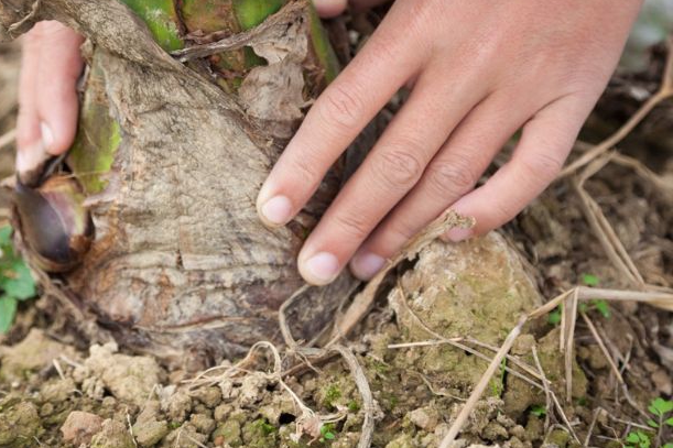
Q1. Check whether the distance from the camera to the small stone at <123, 372> is below 20 centimeters.
A1. no

Q2. How much distance separates the camera from the dried leaf sheath (centimetres)?
A2. roughly 48.0 centimeters

Q3. Need depth of point <192, 43> from the camera. [centimetres]
A3. roughly 45.9 centimeters

Q4. Not the pixel distance, the real one: how far is the small stone at <123, 372> from the dried leaf sheath at <177, 179> (centimetres)?
A4. roughly 7.8 centimeters

Q5. Estimate depth: point <420, 178>. [centimetres]
A5. roughly 49.6 centimeters

Q6. Tell me how far into the scene point <237, 157> sits, measured from the camera. [centimetres]
A6. roughly 47.9 centimeters

